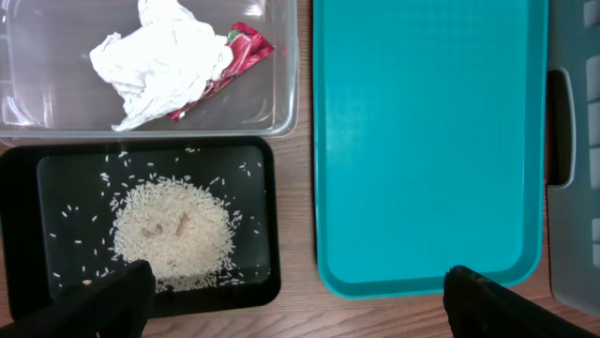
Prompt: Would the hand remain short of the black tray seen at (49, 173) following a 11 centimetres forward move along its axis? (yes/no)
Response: Yes

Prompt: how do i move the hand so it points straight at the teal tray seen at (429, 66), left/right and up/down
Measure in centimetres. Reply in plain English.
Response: You'd go 16.2 centimetres to the right and 2.2 centimetres up.

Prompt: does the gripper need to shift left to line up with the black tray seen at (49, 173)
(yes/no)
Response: Yes

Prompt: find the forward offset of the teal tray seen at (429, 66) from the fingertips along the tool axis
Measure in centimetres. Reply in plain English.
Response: About 32.9 centimetres, forward only.

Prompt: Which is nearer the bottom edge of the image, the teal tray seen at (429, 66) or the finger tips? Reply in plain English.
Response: The finger tips are closer to the bottom edge than the teal tray seen at (429, 66).

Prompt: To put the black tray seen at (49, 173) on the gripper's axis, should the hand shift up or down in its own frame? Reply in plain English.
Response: For pointing at the black tray seen at (49, 173), the required vertical shift in the end effector's frame is down.

